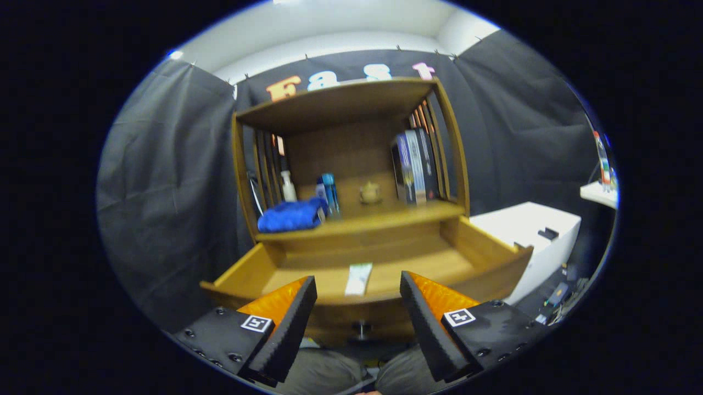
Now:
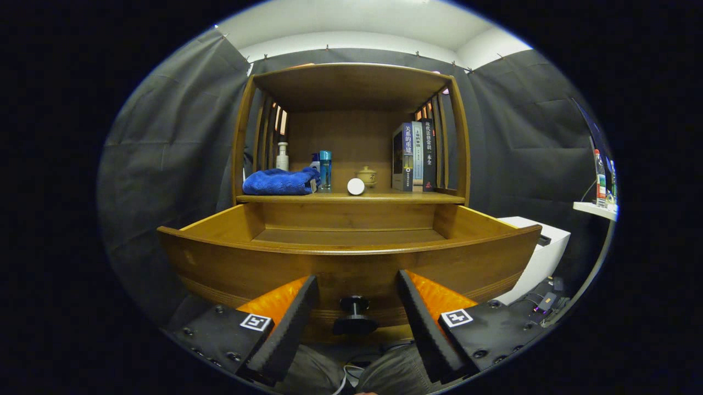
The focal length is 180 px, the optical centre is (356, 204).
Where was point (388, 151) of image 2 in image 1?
[388, 161]
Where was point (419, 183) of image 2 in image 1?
[422, 194]
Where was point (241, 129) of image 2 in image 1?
[242, 174]
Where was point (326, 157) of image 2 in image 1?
[329, 180]
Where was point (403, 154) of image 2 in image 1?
[403, 168]
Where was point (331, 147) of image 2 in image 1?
[332, 166]
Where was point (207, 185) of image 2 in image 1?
[223, 214]
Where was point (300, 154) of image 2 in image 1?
[304, 176]
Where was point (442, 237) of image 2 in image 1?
[447, 244]
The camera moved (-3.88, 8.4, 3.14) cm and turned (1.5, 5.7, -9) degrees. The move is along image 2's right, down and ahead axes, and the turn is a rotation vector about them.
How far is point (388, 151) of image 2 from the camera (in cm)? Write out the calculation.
Same point in image 1: (388, 161)
Lens distortion: too large to triangulate
Estimated depth ≈ 71.0 cm
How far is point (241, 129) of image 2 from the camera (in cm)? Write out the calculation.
Same point in image 1: (242, 174)
Lens distortion: too large to triangulate
Estimated depth ≈ 33.8 cm
